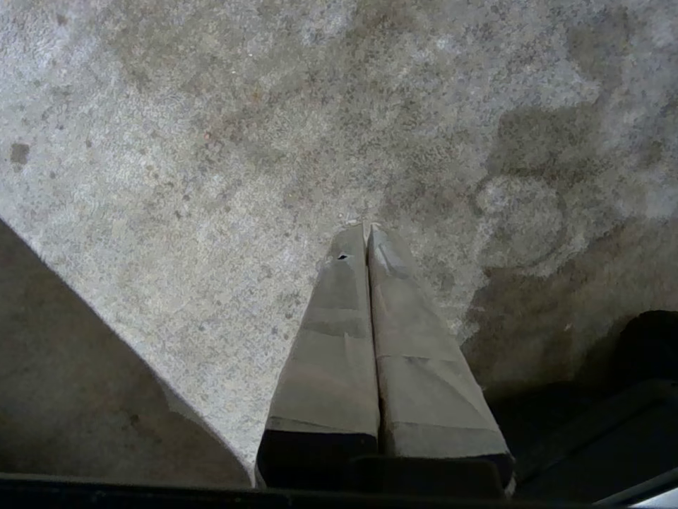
[request] I'd like the distance from the camera to the surface at (92,211). Report lengths in centimeters.
[reply] 47.3
[request] So how far away from us is the surface at (136,36) in this picture in centimeters?
[reply] 42.3
[request] Say which is more distant from the camera: the surface at (435,158) or the surface at (585,376).
[reply] surface at (585,376)
[request] From where this photo was taken, how far away is the surface at (426,42) in centimeters?
[reply] 42.6
